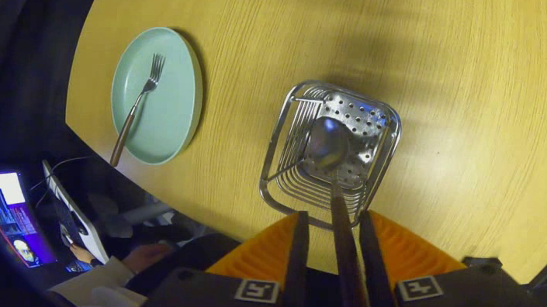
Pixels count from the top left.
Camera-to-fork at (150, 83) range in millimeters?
339 millimetres

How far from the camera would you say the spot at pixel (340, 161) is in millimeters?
240 millimetres

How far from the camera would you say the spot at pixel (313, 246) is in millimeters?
292 millimetres

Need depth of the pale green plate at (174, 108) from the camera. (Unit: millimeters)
329 millimetres

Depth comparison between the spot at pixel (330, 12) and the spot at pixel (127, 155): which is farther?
the spot at pixel (127, 155)

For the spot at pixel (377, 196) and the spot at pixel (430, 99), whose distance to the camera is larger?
the spot at pixel (377, 196)

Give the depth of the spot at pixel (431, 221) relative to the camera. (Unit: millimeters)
220 millimetres

